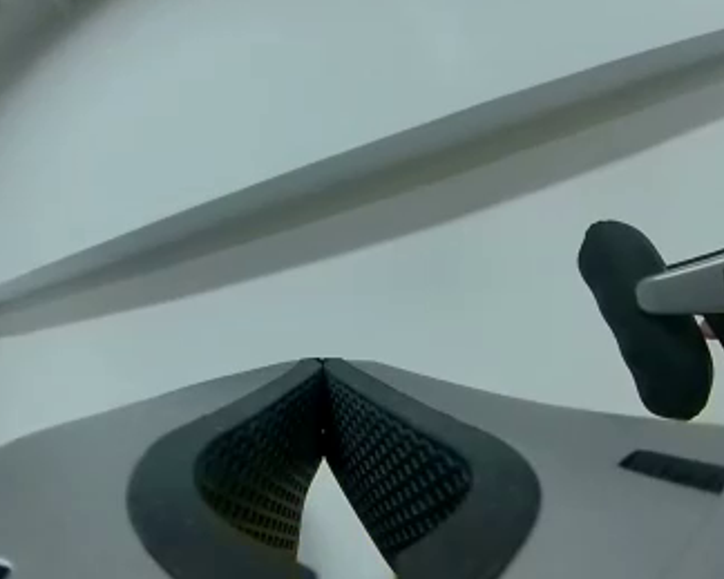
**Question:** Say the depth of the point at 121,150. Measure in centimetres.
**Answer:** 75.4 cm

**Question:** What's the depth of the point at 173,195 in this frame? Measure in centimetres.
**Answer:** 69.1 cm

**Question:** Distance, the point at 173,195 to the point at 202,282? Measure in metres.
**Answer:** 0.244 m

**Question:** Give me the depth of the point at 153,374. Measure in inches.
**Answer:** 33.1 in

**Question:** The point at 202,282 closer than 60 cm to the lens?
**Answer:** No

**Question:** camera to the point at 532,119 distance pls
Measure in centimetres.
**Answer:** 67.1 cm

